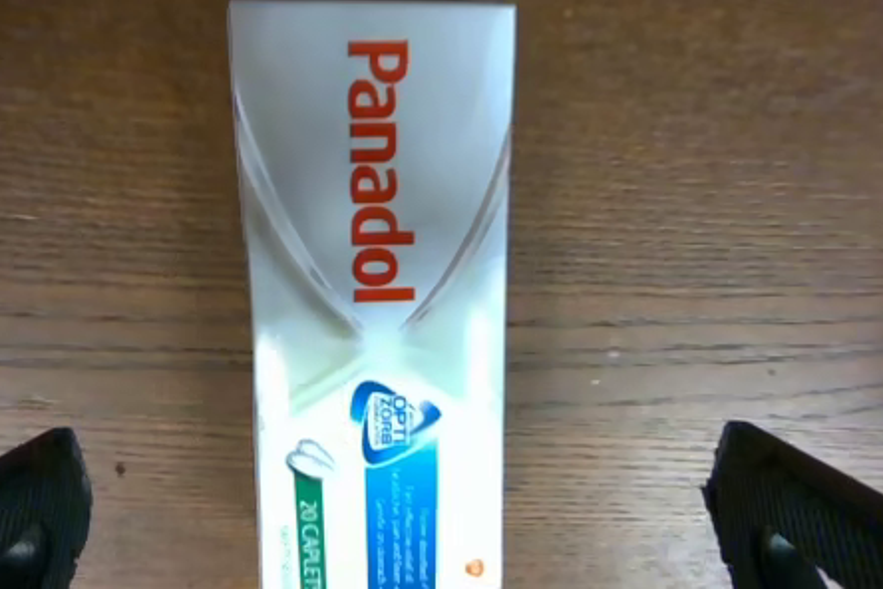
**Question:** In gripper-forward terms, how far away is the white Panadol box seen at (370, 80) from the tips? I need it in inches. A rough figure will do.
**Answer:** 2

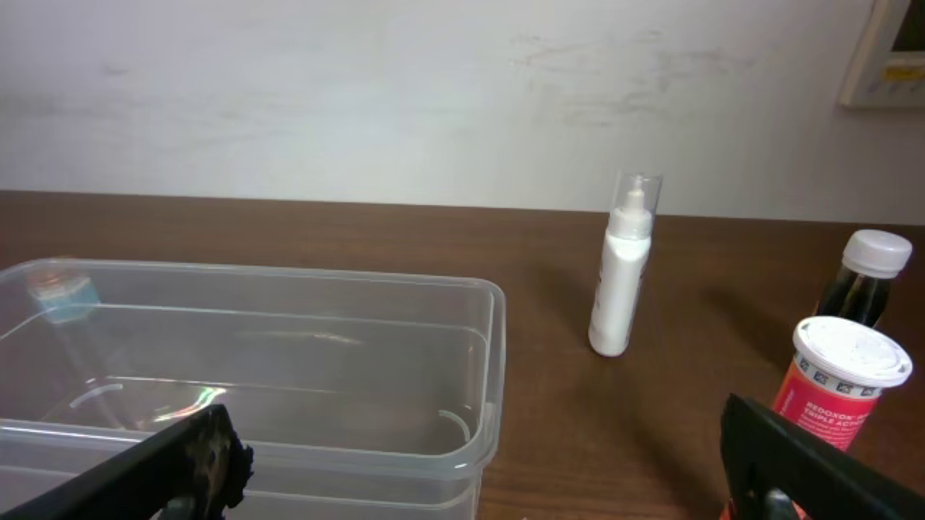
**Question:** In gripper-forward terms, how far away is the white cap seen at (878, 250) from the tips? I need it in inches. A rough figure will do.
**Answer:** 8

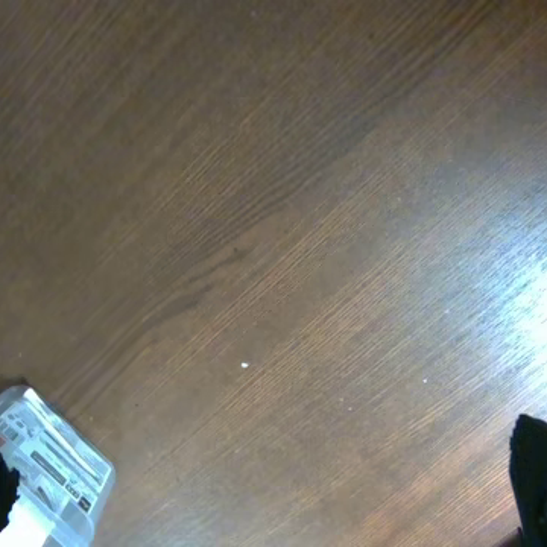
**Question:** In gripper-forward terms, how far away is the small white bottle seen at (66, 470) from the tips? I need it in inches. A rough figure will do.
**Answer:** 8

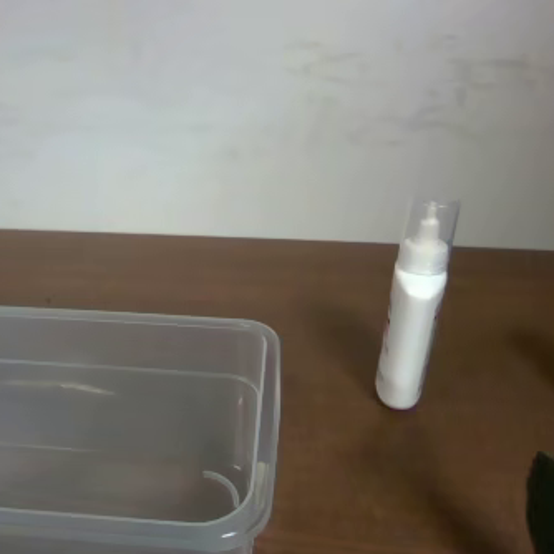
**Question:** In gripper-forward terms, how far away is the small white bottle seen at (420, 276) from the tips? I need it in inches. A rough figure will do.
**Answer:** 9

